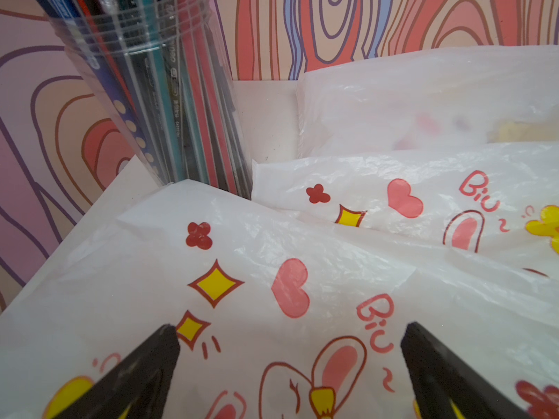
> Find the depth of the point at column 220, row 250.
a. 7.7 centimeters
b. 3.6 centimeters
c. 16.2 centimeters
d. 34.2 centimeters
c
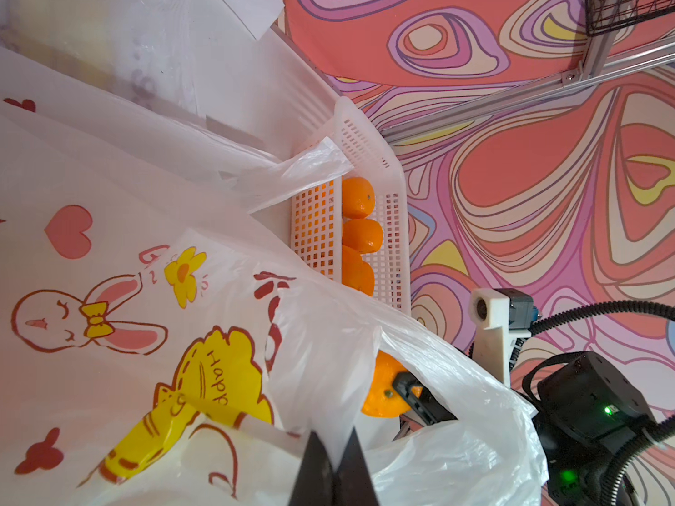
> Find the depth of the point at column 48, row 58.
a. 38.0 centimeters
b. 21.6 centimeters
b
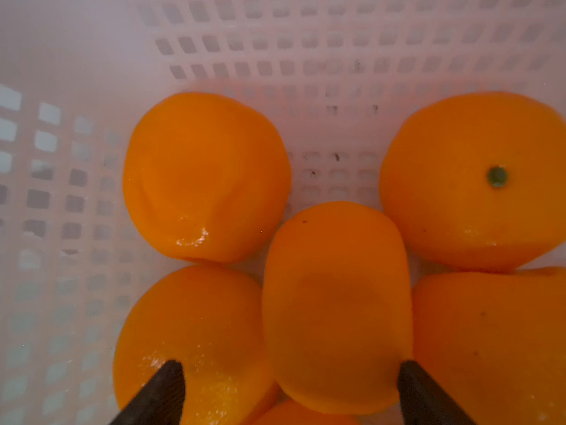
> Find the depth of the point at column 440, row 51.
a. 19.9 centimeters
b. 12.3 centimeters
b
